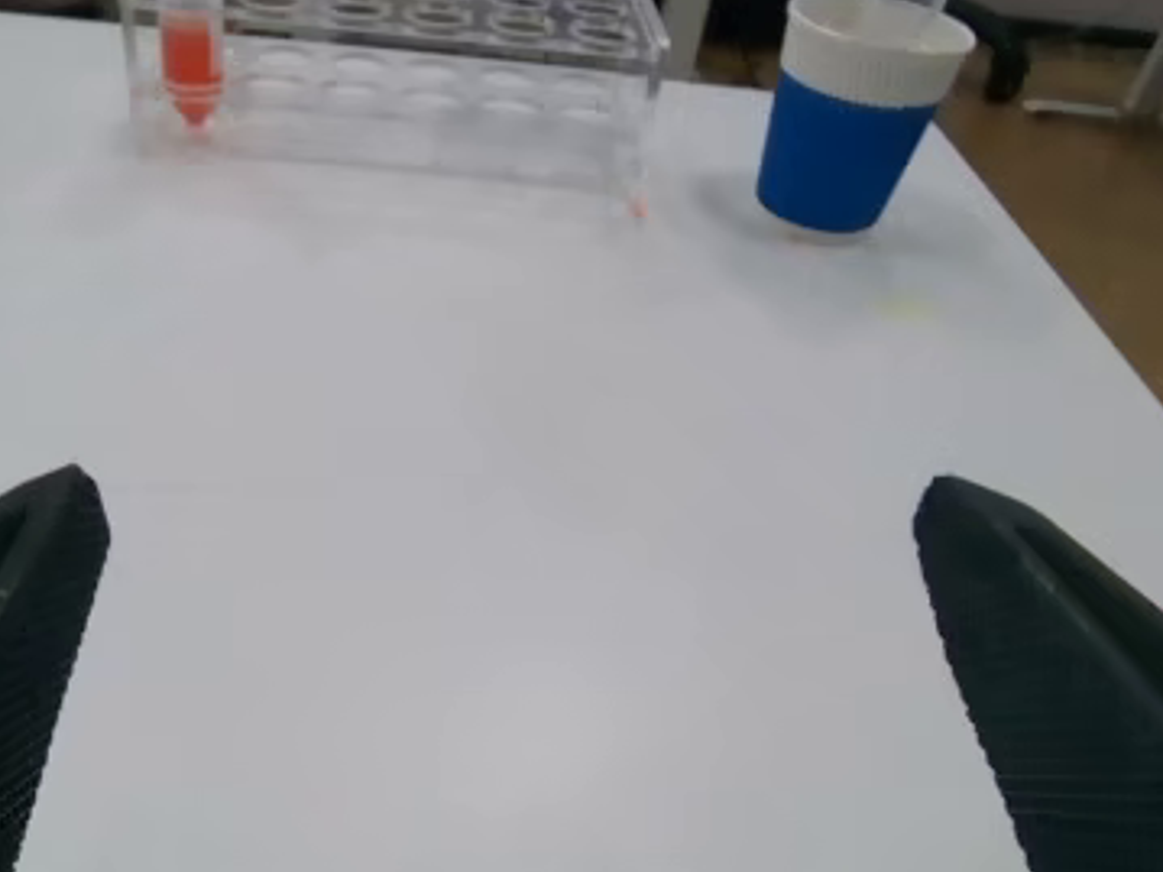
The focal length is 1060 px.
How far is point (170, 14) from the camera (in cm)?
45.7
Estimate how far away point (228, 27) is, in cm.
47.0
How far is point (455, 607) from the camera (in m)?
0.311
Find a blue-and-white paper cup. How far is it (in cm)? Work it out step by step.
Pixel: (869, 76)
Opposite edges: (827, 234), (880, 30)
Size in pixels = √((880 - 827)² + (234 - 30)²) = 211 px
Actual size ≈ 9.0 cm
Distance = focal length × actual size / size in pixels = 1060 × 9.0 / 211 = 45.2 cm
